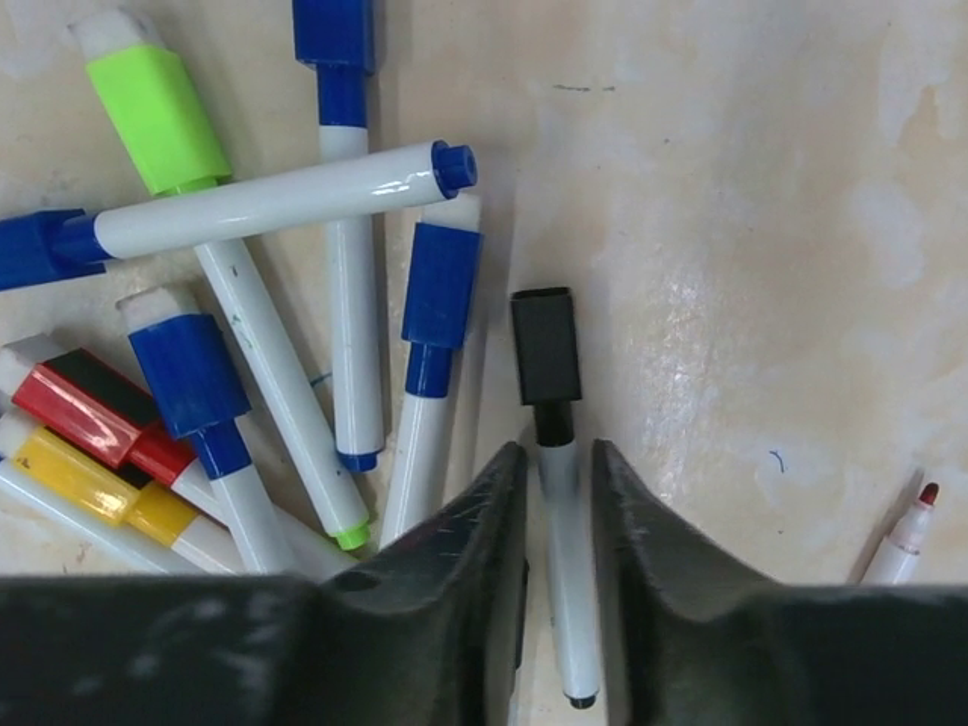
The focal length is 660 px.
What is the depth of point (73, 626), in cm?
3.3
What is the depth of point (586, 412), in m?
0.150
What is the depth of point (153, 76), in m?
0.116
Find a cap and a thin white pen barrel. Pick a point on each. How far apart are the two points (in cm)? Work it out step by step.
Cap: at (40, 248), depth ≈ 11.9 cm
Thin white pen barrel: at (381, 182), depth ≈ 10.9 cm
Difference in the image plane ≈ 6.7 cm
Depth difference = 11.9 - 10.9 = 1.0 cm
Total distance = sqrt(difference in the image plane^2 + depth difference^2) = sqrt(6.7^2 + 1.0^2) = 6.8 cm
